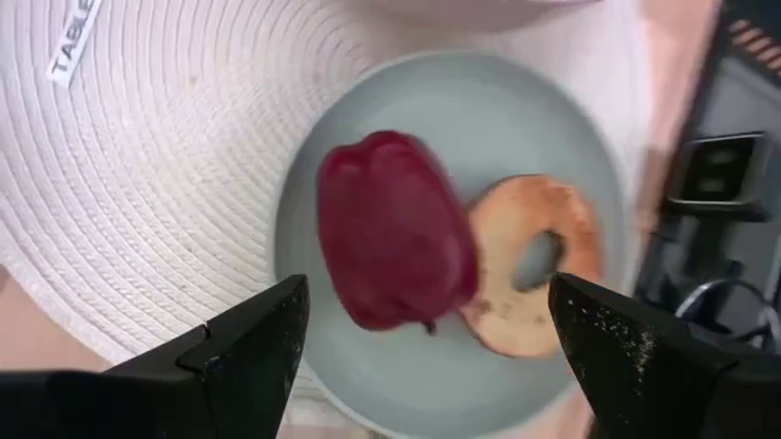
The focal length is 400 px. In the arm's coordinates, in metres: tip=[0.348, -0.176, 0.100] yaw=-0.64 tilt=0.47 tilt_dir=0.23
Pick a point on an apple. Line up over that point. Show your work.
Apple: pixel (397, 232)
Spot straight below the gripper: (381, 271)
Offset right in the image ≈ 0.006 m
Offset up in the image ≈ 0.016 m
Image right, in the arm's axes = (cos(yaw), sin(yaw)) = (cos(-0.64), sin(-0.64)) = (0.802, -0.597)
Image up, in the arm's axes = (-sin(yaw), cos(yaw)) = (0.597, 0.802)
Move = offset right × image right + offset up × image up = 0.006 × (0.802, -0.597) + 0.016 × (0.597, 0.802) = (0.014, 0.009) m
New position = tip + move = (0.348, -0.176) + (0.014, 0.009) = (0.362, -0.167) m
Length of the move = √(0.014² + 0.009²) = 0.017 m
Lined up already (within 0.02 m)? 0.017 < 0.02, so yes
